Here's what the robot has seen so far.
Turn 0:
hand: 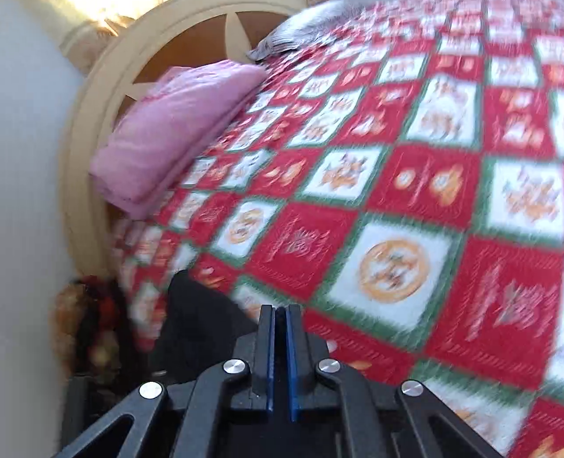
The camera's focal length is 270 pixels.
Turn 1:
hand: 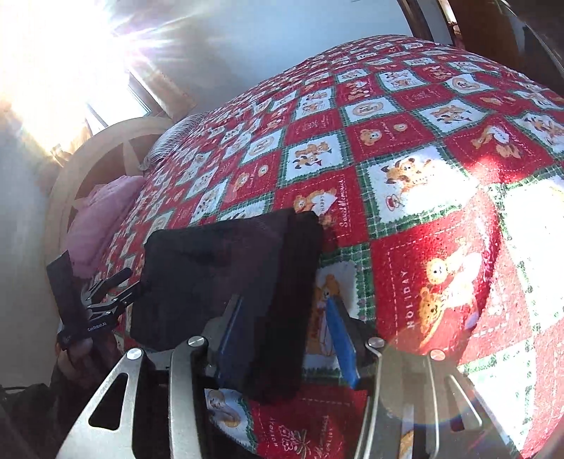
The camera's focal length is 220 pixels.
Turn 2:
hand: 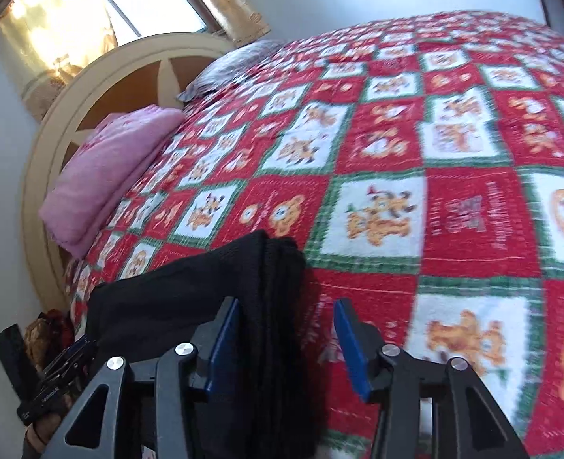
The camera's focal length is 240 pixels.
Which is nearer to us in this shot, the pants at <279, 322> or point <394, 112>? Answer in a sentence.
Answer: Pretty sure it's the pants at <279, 322>.
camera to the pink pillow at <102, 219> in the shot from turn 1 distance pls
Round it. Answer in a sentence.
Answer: Its depth is about 71 centimeters.
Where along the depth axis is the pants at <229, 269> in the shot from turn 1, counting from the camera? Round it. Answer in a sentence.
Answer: It's 17 centimeters away.
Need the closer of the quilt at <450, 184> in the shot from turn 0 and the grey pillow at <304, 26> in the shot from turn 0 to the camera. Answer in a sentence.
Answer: The closer one is the quilt.
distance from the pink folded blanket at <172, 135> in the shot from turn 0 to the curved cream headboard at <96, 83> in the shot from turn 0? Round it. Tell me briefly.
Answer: 54 centimeters
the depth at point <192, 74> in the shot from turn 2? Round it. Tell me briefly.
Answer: Around 110 centimeters.
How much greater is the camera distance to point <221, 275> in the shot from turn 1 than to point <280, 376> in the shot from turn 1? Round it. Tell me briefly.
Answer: Just about 5 centimeters.
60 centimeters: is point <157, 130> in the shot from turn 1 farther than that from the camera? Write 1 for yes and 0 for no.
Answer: 1
